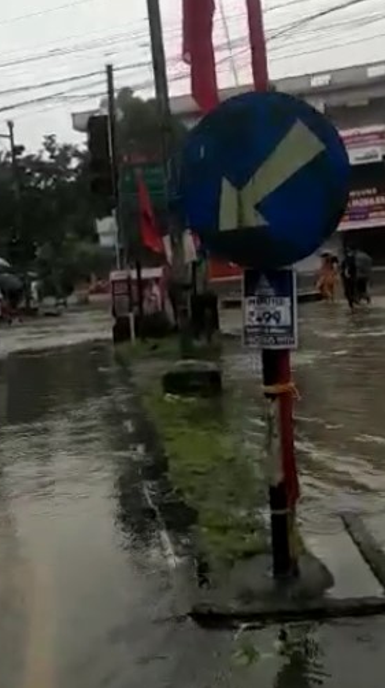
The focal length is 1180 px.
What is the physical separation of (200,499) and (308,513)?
2.52 feet

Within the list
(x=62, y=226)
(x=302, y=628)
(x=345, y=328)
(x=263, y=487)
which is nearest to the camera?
(x=302, y=628)

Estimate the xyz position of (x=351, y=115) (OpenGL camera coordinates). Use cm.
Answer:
(615, 882, -4527)

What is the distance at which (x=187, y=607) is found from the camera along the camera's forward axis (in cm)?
507

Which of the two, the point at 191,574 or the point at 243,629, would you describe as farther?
the point at 191,574

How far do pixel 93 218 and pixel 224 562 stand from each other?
44262mm

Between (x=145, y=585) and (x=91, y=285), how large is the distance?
45.3 metres

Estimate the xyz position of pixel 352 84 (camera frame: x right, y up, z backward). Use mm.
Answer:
(6076, 9837, -44329)

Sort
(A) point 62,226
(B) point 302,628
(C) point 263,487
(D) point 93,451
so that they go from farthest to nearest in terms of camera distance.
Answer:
(A) point 62,226 → (D) point 93,451 → (C) point 263,487 → (B) point 302,628

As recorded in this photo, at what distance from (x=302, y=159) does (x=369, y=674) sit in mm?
1987

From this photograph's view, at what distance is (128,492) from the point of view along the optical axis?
7660 mm

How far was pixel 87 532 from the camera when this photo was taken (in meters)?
6.65

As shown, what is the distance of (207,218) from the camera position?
16.0 feet

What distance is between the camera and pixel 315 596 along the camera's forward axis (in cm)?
499

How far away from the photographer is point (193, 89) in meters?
8.46

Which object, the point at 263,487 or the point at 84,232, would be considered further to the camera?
the point at 84,232

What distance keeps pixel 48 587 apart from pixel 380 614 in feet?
5.47

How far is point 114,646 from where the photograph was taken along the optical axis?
15.3 ft

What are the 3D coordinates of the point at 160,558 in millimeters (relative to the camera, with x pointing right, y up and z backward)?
(-160, -1086, -5991)

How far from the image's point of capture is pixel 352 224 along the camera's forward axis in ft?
142

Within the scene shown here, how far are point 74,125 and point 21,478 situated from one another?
42.4 meters

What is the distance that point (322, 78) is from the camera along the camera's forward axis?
146 feet

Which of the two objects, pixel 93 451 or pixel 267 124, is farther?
pixel 93 451
